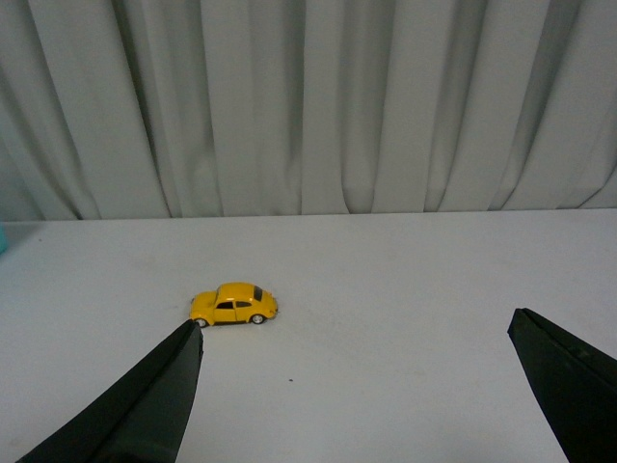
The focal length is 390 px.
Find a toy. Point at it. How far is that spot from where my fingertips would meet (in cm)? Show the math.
Where the fingertips would meet: pixel (338, 322), depth: about 10.0 cm
Toy: pixel (238, 303), depth: about 43.8 cm
Forward = object depth - fingertip depth = 43.8 - 10.0 = 33.8 cm
Right of the fingertips: about -8.8 cm
Down from the fingertips: about 5.4 cm
Total distance = sqrt(forward^2 + right^2 + down^2) = sqrt(33.8^2 + (-8.8)^2 + 5.4^2) = 35.3 cm
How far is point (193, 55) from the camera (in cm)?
52.6
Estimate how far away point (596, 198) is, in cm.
68.1
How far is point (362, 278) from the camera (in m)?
0.552
